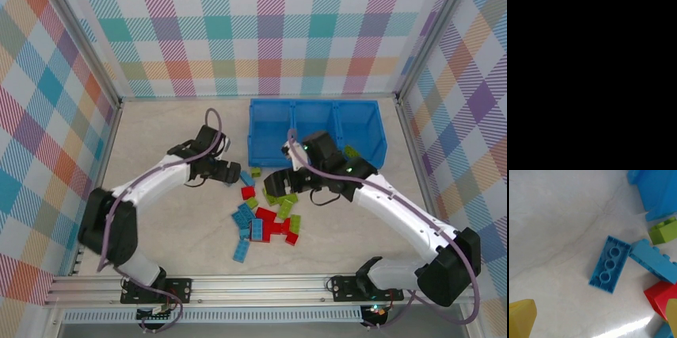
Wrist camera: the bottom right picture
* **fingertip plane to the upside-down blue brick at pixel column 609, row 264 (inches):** 3.0
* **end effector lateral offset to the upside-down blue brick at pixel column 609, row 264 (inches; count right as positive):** 0.4
